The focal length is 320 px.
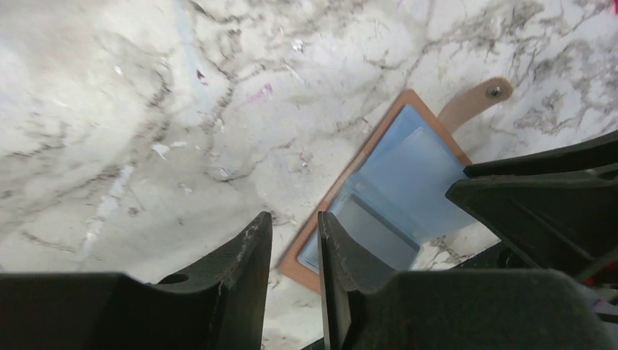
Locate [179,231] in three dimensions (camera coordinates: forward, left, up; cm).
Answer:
(18.8, 7.9, -3.2)

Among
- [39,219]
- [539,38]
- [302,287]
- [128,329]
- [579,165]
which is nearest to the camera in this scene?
[128,329]

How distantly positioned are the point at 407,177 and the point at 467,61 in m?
0.105

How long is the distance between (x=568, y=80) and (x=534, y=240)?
0.217 metres

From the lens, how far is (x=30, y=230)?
15.8cm

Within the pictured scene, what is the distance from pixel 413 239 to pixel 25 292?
0.856ft

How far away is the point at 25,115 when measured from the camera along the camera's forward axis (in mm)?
148

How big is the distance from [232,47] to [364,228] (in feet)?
0.500

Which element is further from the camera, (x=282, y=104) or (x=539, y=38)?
(x=539, y=38)

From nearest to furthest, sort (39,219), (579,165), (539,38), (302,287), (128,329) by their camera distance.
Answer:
1. (128,329)
2. (39,219)
3. (579,165)
4. (302,287)
5. (539,38)

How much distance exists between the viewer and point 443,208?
256 millimetres

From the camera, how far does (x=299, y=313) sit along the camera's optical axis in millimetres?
236

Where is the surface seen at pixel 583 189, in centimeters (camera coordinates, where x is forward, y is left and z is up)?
(15.5, -13.5, -0.6)

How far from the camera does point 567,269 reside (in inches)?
6.76

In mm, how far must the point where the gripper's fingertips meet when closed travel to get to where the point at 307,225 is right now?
73

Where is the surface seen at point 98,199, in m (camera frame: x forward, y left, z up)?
(0.167, 0.115, -0.011)

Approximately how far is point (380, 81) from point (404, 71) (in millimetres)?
22

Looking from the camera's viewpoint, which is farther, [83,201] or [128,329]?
[83,201]

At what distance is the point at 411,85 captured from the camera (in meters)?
0.232

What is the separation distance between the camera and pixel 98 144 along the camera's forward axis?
0.162m

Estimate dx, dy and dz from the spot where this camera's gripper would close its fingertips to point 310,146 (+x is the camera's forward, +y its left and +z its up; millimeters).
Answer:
(61, -6, 40)

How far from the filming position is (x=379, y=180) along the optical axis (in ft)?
0.768

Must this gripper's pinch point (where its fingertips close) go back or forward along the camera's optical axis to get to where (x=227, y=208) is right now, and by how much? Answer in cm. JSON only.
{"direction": "forward", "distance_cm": 4.7}

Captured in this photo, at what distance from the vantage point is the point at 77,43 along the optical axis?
0.150 metres

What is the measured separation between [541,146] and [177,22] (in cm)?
33.5

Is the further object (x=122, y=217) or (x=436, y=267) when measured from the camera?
(x=436, y=267)

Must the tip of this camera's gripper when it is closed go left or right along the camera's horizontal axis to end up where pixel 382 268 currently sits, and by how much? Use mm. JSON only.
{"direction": "right", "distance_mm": 26}
